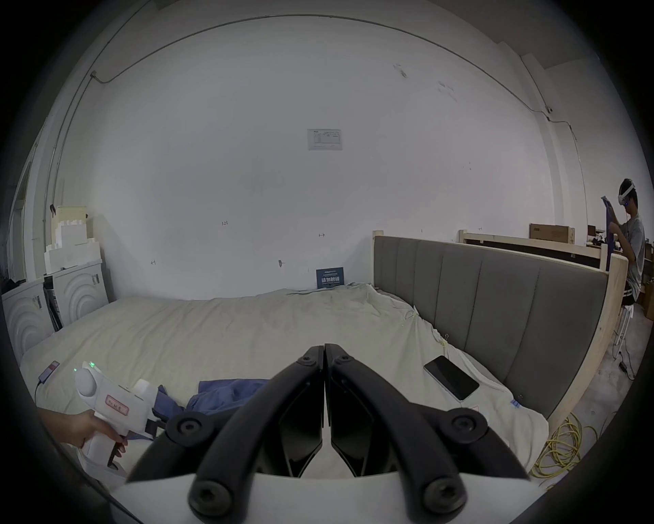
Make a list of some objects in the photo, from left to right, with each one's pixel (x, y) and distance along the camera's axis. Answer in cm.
1. blue folded cloth: [212, 397]; 33.9 cm
2. dark blue sign: [331, 277]; 125.5 cm
3. black smartphone: [459, 383]; 33.0 cm

